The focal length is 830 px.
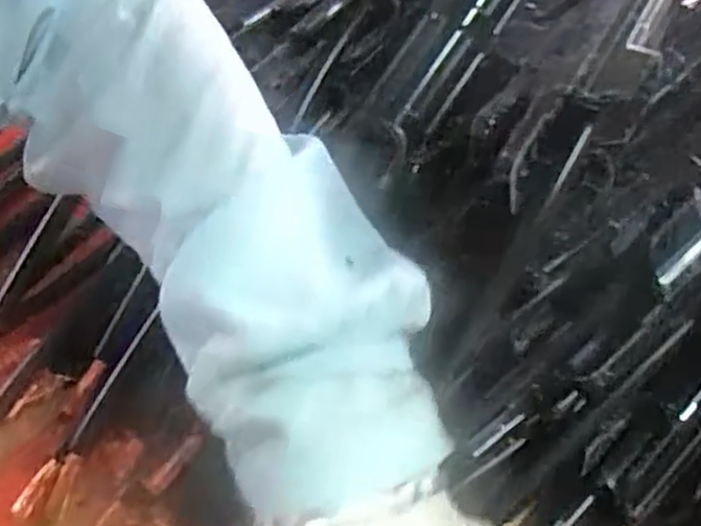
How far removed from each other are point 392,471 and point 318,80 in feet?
0.632

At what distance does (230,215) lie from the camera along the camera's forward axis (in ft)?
0.804

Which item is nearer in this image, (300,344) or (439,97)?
(300,344)

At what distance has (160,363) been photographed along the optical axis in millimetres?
427

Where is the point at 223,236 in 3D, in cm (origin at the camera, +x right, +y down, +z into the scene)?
(-3.7, -0.8, 24.3)

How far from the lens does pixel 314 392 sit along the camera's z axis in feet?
0.775

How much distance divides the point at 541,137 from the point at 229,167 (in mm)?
109

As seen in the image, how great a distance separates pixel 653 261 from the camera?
289mm

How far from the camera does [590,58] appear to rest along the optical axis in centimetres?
28.9

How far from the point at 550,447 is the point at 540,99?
0.421 ft

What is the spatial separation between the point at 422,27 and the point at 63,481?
0.766 ft

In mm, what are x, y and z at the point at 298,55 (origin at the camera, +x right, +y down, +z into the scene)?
(-23, -93, 371)

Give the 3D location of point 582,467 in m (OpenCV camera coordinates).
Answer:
(0.087, 0.076, 0.309)

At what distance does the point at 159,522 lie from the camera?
12.86 inches

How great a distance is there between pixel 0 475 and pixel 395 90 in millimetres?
236

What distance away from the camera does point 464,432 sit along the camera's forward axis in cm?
30.5

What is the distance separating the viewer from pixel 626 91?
0.282 meters

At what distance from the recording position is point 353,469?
0.764ft

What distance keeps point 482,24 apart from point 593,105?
7.6cm
